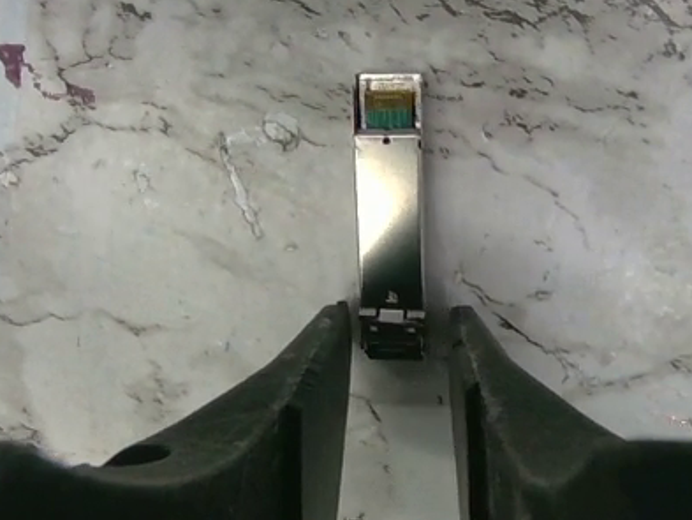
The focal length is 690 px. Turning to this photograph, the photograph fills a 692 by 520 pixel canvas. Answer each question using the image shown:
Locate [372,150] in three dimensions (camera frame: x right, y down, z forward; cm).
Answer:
(0.6, -2.2, 13.9)

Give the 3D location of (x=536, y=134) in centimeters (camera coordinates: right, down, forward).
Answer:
(3.8, -2.5, 13.4)

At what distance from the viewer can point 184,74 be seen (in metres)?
0.149

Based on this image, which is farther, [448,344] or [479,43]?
[448,344]

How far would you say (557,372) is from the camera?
14.9cm

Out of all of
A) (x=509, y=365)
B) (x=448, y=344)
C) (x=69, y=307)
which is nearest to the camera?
(x=509, y=365)

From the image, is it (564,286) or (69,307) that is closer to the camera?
(564,286)

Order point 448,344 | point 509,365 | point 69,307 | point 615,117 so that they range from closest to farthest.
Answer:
point 509,365, point 615,117, point 448,344, point 69,307

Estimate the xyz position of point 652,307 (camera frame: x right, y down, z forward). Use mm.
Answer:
(64, 10, 139)

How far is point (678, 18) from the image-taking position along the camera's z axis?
0.121 m

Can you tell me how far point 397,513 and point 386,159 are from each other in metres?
0.088

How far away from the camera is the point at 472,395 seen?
9.6 centimetres

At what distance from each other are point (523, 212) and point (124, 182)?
0.290ft

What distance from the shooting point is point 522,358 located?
0.492 feet

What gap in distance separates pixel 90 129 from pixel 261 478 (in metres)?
0.108

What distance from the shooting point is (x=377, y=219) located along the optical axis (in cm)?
14.3

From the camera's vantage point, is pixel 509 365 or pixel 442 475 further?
pixel 442 475

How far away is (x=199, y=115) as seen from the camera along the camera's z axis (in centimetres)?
15.1

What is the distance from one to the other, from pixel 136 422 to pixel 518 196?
11.0 centimetres

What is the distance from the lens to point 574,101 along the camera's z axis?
13.0 centimetres

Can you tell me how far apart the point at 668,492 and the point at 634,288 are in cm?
11.7

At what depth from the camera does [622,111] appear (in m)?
0.129

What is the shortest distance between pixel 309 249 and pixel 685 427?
92 millimetres
